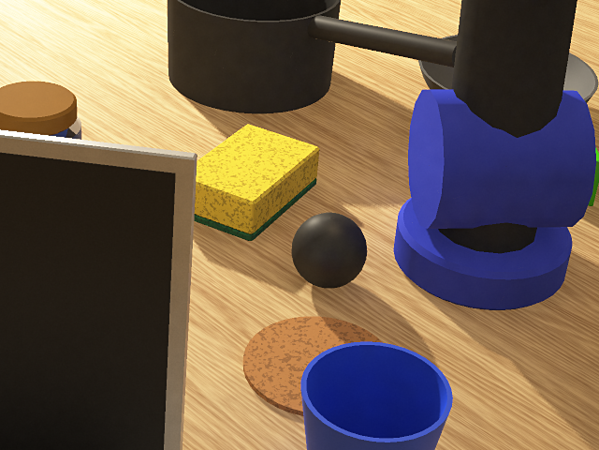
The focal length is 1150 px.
1. At what distance from the camera does the ball at x=328, y=250 appear? Give it in centimetres. Digits only.
83.5
2. At what distance from the camera does the spot at x=435, y=168 appear? Give it in centimetres. Digits only.
82.9
3. At what distance from the camera does the sponge at x=253, y=181 appear? Give it in centimetres. Digits only.
92.5
